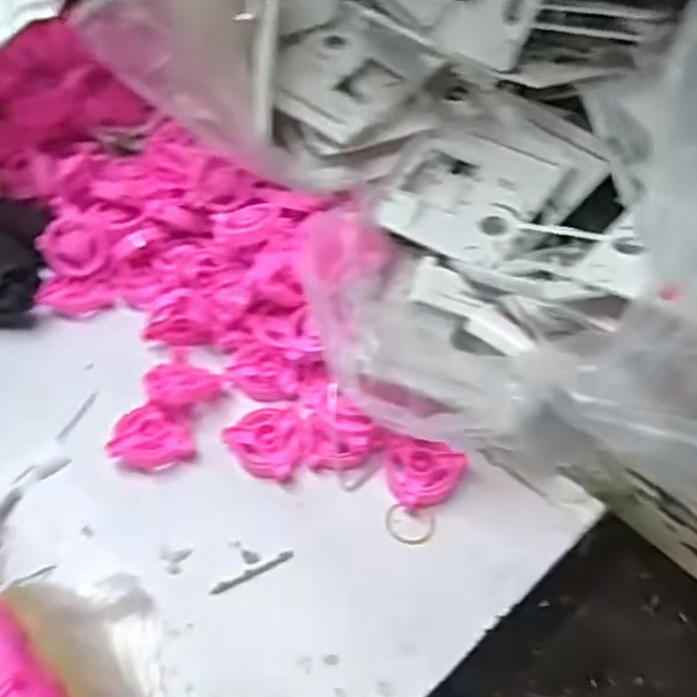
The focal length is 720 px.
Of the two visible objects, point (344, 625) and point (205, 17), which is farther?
point (205, 17)

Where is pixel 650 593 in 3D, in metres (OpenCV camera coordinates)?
(0.354, 0.287, 0.846)

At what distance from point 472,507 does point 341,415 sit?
10.4cm

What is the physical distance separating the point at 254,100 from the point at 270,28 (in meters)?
0.057

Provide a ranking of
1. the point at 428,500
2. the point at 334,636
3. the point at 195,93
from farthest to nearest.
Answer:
the point at 195,93 → the point at 428,500 → the point at 334,636

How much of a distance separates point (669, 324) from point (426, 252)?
0.710 ft

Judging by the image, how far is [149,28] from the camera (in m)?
0.526

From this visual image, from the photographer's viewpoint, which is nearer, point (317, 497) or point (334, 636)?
point (334, 636)

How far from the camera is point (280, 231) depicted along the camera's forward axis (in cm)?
55.0

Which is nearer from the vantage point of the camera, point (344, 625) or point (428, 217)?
point (344, 625)

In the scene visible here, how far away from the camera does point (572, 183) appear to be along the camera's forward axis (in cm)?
59.6

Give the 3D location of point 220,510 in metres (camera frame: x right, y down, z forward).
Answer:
(-0.083, 0.105, 0.469)

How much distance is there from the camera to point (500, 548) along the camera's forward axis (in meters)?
0.448

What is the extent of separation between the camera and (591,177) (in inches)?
23.47

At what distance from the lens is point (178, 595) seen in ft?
1.420

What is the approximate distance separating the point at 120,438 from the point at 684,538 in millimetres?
375

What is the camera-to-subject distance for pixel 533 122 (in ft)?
2.019

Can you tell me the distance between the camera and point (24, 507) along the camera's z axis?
1.530ft

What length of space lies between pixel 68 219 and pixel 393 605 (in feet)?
1.303

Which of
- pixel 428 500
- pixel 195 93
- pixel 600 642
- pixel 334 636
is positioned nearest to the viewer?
pixel 334 636

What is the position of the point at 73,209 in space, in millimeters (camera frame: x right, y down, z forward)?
(-227, -115, 595)

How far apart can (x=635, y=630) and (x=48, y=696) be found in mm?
703

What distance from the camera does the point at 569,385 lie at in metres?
0.429
